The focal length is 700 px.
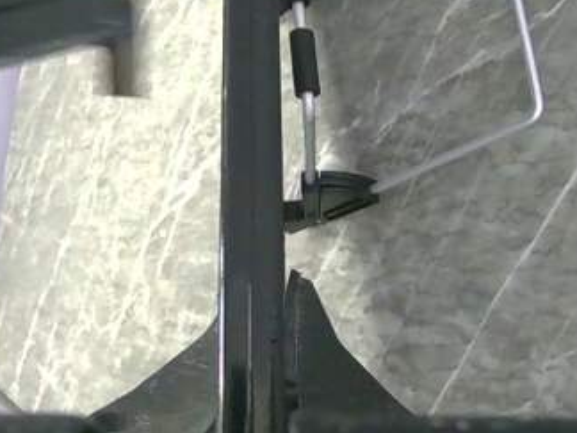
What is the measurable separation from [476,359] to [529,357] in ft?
0.092

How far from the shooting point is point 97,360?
603 mm

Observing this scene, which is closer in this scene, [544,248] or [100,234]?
[544,248]

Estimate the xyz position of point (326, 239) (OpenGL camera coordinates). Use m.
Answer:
(0.023, -0.013, -0.409)

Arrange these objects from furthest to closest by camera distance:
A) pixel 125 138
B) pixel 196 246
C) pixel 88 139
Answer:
pixel 88 139 > pixel 125 138 > pixel 196 246

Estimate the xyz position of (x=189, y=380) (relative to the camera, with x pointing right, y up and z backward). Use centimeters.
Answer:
(-1.3, -2.1, -9.0)

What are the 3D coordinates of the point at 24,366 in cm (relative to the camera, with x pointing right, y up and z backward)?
(-26.9, -15.2, -71.8)

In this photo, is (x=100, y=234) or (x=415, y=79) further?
(x=100, y=234)

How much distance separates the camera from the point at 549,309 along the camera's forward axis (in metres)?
0.303

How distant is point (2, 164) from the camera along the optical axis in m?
0.833

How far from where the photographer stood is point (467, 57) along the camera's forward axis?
347 millimetres

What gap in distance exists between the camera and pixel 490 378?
321 mm

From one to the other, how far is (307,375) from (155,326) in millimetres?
463

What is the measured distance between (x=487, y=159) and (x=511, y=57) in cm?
4.9

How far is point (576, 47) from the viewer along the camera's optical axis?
304 millimetres

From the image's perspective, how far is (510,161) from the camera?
32.4cm

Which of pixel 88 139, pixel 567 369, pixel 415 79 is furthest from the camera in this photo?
pixel 88 139

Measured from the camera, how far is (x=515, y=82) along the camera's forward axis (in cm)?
32.5

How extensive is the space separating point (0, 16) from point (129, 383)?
1.119 feet

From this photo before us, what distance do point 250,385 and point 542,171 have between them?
0.257 metres

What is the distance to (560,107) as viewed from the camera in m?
0.307

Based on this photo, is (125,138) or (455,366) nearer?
(455,366)

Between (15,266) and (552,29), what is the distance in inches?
24.57
